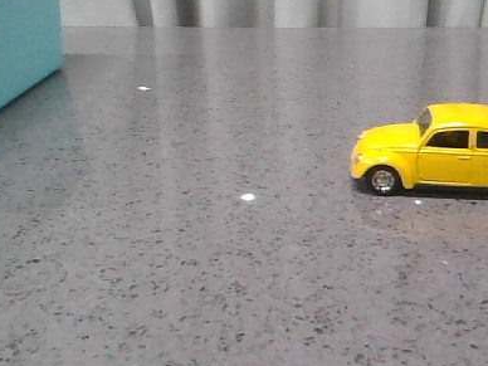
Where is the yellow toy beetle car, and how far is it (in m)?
(484, 146), 0.304 m
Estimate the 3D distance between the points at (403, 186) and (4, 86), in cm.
29.9
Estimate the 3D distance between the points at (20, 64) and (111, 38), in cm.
30.1
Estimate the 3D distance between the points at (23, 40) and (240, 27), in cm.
36.9
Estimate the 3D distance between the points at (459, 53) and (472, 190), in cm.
49.3
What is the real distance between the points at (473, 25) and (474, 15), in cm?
1.2
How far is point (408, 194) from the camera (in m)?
0.312
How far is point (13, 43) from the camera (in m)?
0.450
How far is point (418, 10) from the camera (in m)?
0.741
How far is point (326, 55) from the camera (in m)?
0.847
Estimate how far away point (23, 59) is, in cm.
47.2
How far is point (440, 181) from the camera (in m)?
0.309
